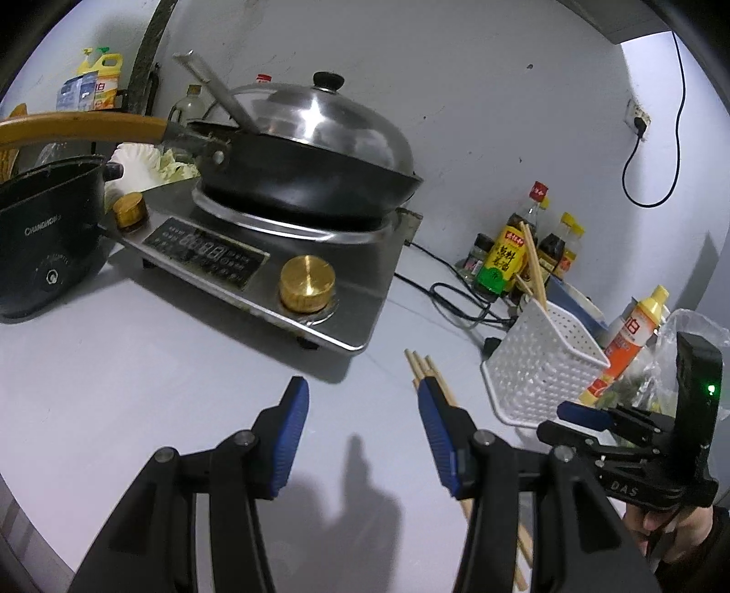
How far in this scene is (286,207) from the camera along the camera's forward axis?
24.9 centimetres

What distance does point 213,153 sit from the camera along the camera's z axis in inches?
7.55

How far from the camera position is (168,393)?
0.565 feet

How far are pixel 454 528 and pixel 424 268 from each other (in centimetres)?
46.6

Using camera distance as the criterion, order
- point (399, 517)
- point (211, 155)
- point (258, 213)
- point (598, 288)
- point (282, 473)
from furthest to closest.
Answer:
point (598, 288)
point (258, 213)
point (211, 155)
point (399, 517)
point (282, 473)

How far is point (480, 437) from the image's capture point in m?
0.075

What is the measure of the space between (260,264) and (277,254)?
21 millimetres

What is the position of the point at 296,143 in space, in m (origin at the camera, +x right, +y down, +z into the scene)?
(-0.052, -0.135, 0.192)

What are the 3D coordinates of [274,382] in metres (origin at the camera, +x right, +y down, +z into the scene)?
(-0.072, 0.060, 0.222)

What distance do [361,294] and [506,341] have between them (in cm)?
19.2

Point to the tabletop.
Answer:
(136, 388)

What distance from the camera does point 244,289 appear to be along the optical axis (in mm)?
201

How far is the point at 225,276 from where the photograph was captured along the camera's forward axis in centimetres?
20.4

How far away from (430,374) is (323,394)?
0.404ft

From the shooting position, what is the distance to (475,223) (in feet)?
1.899

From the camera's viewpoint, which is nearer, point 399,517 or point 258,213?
point 399,517

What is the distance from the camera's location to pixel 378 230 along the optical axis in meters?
0.332
